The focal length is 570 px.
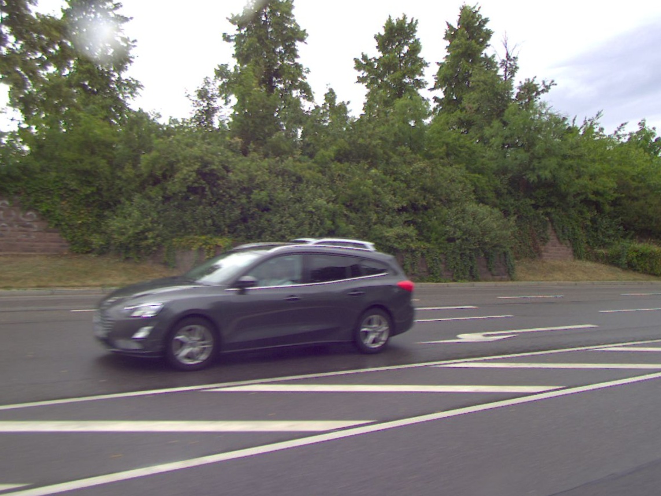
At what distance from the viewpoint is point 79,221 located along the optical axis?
18306 millimetres

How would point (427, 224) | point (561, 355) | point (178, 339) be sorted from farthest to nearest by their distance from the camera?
point (427, 224) → point (561, 355) → point (178, 339)

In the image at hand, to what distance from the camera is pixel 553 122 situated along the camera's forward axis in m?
29.1

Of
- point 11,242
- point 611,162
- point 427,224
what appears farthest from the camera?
point 611,162

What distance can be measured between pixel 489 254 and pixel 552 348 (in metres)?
14.8

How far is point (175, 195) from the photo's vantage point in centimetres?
1839

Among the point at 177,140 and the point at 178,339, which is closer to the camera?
the point at 178,339

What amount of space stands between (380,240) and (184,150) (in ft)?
22.8

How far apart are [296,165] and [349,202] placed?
7.63ft

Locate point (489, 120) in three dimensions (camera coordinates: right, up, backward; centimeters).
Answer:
(711, 553, -2643)

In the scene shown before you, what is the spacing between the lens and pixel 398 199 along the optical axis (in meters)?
21.4

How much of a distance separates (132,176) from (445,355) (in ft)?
45.3

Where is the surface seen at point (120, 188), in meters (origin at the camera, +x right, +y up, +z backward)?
(-7.17, 1.94, -18.80)

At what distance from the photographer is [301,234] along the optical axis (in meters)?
18.6

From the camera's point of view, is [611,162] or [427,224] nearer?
[427,224]

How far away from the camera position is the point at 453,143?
25.2 meters

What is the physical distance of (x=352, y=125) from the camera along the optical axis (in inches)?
913

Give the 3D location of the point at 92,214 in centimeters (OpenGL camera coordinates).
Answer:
(-806, 109, -1853)

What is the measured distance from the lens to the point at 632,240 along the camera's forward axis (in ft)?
101

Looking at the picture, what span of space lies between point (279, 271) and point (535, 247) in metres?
22.0

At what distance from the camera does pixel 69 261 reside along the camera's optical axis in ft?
54.7

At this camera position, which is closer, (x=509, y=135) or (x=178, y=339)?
(x=178, y=339)

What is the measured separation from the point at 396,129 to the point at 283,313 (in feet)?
60.5
